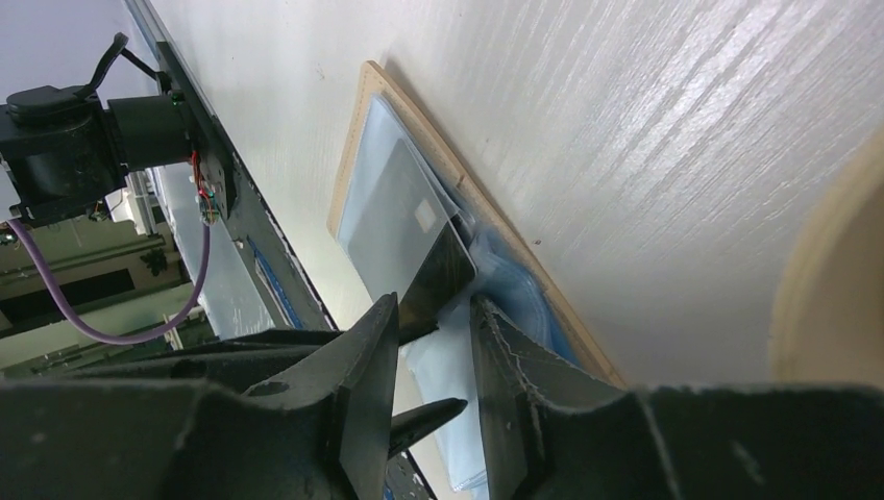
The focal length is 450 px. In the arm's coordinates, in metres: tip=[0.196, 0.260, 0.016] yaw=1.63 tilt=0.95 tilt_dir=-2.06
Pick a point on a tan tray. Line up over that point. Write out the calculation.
Tan tray: at (375, 82)
Spot straight below the gripper: (455, 293)
Gap right in the image ≈ -0.050 m
Gap up in the image ≈ 0.065 m
Image right, in the arm's axes = (cos(yaw), sin(yaw)) = (cos(1.63), sin(1.63)) = (-0.059, 0.998)
Image up, in the arm's axes = (-sin(yaw), cos(yaw)) = (-0.998, -0.059)
Move = gap right × image right + gap up × image up = -0.050 × (-0.059, 0.998) + 0.065 × (-0.998, -0.059) = (-0.062, -0.054) m
Target = tip + move = (0.196, 0.260) + (-0.062, -0.054) = (0.134, 0.206) m
Length of the move = √((-0.062)² + (-0.054)²) = 0.082 m
Lined up already (within 0.02 m)? 0.082 ≥ 0.02, so no
